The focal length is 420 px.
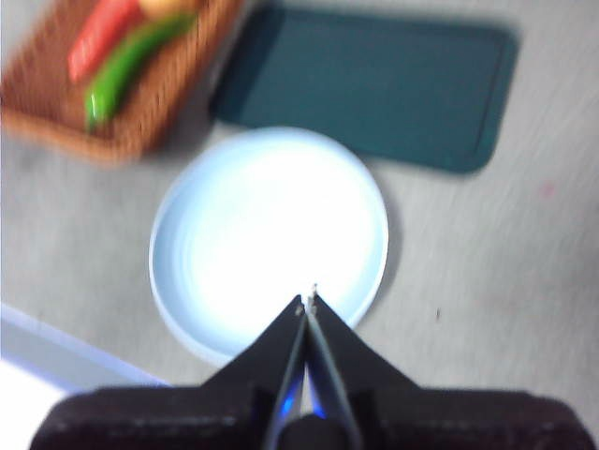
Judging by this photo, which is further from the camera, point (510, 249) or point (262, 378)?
point (510, 249)

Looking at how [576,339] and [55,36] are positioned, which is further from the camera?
[55,36]

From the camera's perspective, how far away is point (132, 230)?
15.49 inches

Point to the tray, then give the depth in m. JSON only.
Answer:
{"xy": [374, 84], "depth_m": 0.390}

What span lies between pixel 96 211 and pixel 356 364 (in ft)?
1.267

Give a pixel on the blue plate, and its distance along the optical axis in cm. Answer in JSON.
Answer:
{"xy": [272, 235], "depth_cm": 36.3}

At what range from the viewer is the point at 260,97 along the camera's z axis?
410mm

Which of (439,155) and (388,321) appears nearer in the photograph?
(388,321)

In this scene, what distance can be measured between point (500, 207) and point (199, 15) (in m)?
0.345

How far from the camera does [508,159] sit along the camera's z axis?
347 millimetres

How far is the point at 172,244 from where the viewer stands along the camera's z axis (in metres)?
0.373

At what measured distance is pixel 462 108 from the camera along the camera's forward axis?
366 mm

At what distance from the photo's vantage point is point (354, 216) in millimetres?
354

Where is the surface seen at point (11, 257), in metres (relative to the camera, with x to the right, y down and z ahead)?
(-0.285, 0.033, 0.409)

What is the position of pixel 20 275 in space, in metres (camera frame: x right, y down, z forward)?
(-0.271, 0.049, 0.400)

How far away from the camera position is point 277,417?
7.8 cm

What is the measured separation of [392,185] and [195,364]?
0.219 meters

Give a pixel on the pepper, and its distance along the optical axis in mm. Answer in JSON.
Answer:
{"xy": [126, 66], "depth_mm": 413}

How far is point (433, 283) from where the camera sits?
326 mm

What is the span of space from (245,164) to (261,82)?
3.51 inches
